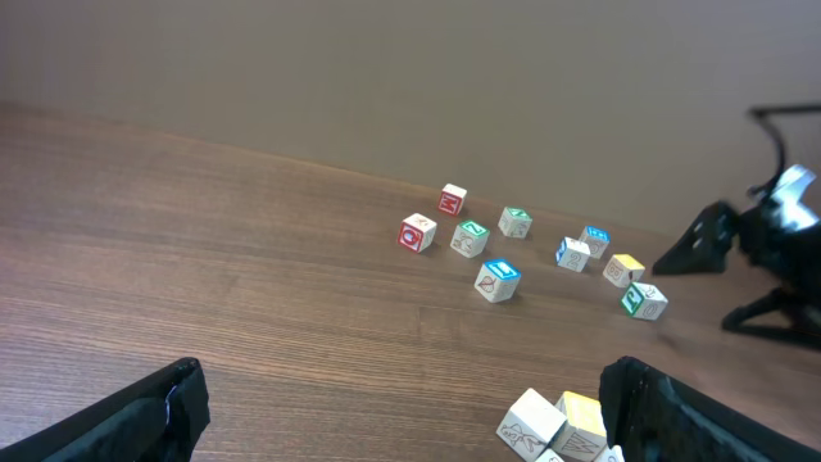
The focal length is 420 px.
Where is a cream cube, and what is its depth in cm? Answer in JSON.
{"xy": [622, 270], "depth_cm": 50.6}
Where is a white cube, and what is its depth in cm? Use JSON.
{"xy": [531, 424], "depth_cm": 26.8}
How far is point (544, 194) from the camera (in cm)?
66.1
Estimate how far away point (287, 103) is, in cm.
56.8
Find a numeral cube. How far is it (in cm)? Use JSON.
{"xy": [643, 300], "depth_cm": 45.0}
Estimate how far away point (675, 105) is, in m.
0.60
